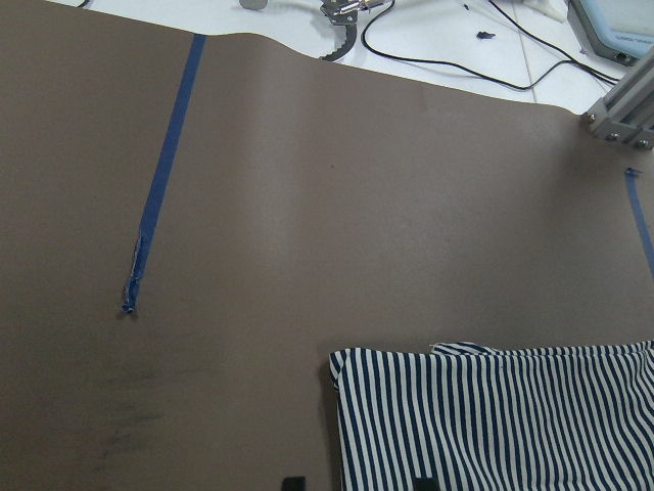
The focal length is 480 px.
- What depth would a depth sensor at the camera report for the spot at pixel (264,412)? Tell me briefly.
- Maybe 27.5cm.
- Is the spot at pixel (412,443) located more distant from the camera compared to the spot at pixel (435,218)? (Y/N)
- N
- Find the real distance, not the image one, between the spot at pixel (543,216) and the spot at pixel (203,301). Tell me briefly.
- About 28.0cm.
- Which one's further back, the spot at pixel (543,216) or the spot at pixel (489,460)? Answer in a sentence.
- I think the spot at pixel (543,216).
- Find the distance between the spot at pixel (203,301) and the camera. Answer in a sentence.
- The depth is 29.8cm.
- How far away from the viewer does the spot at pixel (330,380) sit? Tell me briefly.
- 29.3cm, roughly.
